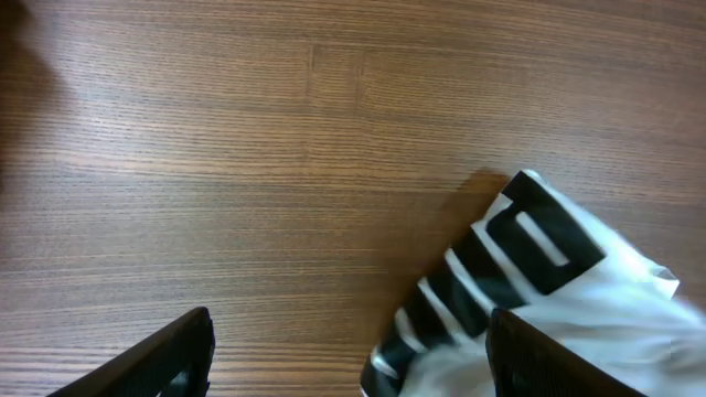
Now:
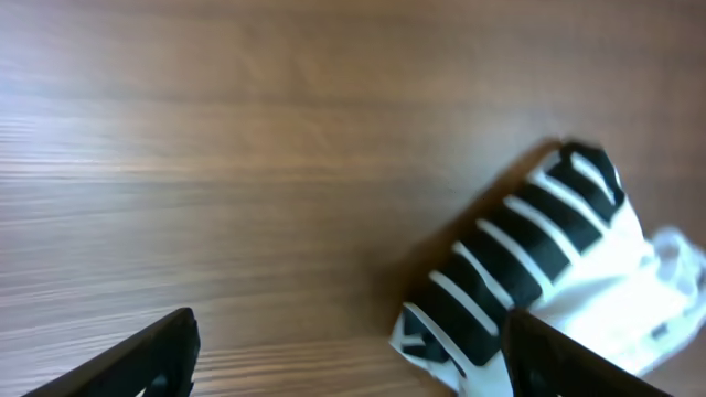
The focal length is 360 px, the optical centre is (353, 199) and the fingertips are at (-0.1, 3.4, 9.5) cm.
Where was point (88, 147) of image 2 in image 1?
[171, 147]
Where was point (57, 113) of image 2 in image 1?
[150, 116]
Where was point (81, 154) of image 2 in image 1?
[164, 154]
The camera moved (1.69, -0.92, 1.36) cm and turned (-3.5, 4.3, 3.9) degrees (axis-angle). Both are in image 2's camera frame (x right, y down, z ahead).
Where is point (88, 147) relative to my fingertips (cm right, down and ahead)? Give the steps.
In image 1: (171, 147)
Lens distortion: small
Without the rotation = (171, 147) rotated by (3.5, -4.3, -3.9) degrees = (129, 136)
Shift in x = 129 - 88 = 41 px
Pixels from centre = 129 - 353 = -224 px
Depth = (focal length * move right - pixels from centre * move ahead) / shift = (360 * 1.69 - (-224) * 1.36) / 41 = (608.4 - (-304.64)) / 41 = 913.04 / 41 = 22.3 cm
Right of the camera: about -16.7 cm
Down from the camera: about -3.3 cm
Offset = (right, down, depth) - fingertips = (-16.7, -3.3, 22.3) - (-0.1, 3.4, 9.5) = (-16.6, -6.7, 12.8) cm
Between the fingers? no
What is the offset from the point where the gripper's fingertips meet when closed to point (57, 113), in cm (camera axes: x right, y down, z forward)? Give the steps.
In image 1: (150, 116)
Lens distortion: small
Without the rotation = (150, 116) rotated by (3.5, -4.3, -3.9) degrees = (103, 104)
Shift in x = 103 - 57 = 46 px
Pixels from centre = 103 - 353 = -250 px
Depth = (focal length * move right - pixels from centre * move ahead) / shift = (360 * 1.69 - (-250) * 1.36) / 46 = (608.4 - (-340)) / 46 = 948.4 / 46 = 20.6 cm
Right of the camera: about -17.2 cm
Down from the camera: about -5.1 cm
Offset = (right, down, depth) - fingertips = (-17.2, -5.1, 20.6) - (-0.1, 3.4, 9.5) = (-17.1, -8.5, 11.1) cm
Between the fingers? no
